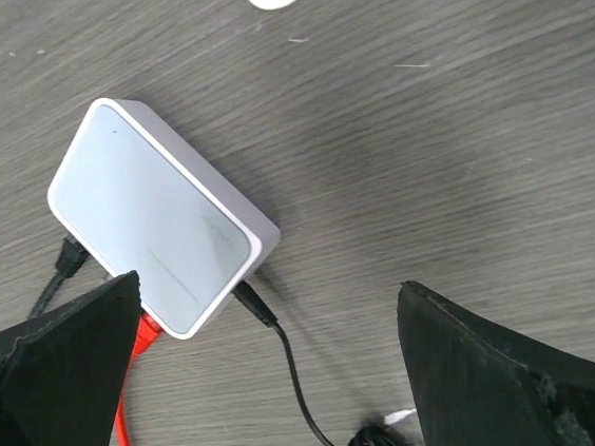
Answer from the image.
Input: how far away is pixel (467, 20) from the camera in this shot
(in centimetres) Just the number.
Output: 16.9
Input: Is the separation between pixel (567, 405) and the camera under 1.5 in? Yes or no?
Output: No
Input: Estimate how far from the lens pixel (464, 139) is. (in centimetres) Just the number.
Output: 17.6
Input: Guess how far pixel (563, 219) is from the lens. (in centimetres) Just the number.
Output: 16.9
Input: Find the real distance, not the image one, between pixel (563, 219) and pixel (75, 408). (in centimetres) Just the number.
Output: 16.8
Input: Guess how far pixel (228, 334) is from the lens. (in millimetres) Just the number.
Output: 227
